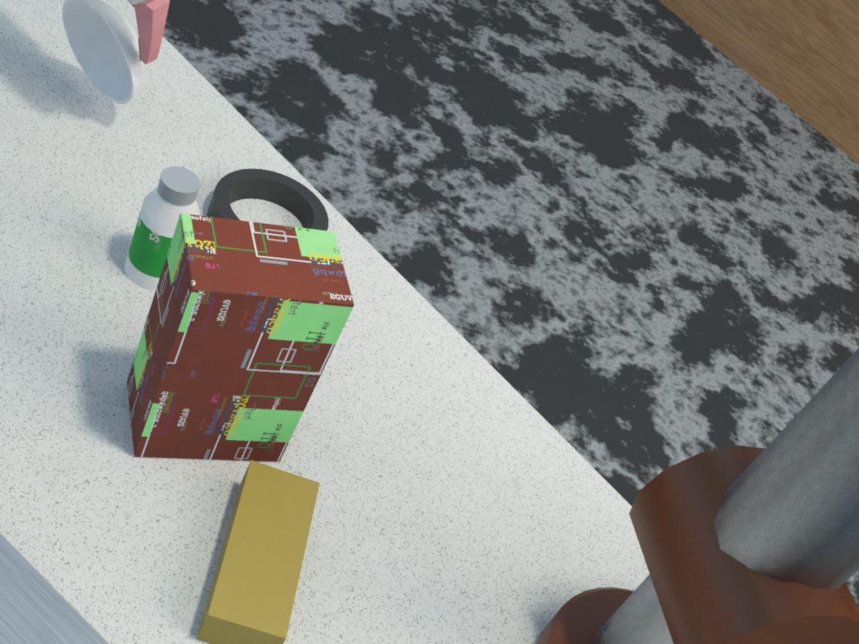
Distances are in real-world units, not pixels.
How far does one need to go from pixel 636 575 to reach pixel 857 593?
1331 millimetres

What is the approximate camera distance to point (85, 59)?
1.069 meters

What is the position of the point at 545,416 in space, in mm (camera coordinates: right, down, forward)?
(203, 166, 2108)

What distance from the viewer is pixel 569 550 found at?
92.2cm

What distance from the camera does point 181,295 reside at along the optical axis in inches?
29.37

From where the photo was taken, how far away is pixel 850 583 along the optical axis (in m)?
2.104

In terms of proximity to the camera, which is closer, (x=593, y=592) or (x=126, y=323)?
(x=593, y=592)

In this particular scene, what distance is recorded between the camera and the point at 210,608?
736 mm

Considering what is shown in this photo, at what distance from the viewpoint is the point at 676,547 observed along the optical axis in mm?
719

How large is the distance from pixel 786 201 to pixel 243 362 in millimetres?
2460

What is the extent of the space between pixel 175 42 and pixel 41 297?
1691mm

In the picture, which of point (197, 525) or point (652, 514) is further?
point (197, 525)

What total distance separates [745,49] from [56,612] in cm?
309.6

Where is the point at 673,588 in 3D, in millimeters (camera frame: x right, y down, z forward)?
(145, 158, 712)

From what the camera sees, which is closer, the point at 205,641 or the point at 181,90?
the point at 205,641

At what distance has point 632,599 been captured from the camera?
786 millimetres

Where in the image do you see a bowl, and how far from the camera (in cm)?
(104, 47), 106.6 cm

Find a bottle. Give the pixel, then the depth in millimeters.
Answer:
[160,225], 902 millimeters

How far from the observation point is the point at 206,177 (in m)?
1.070
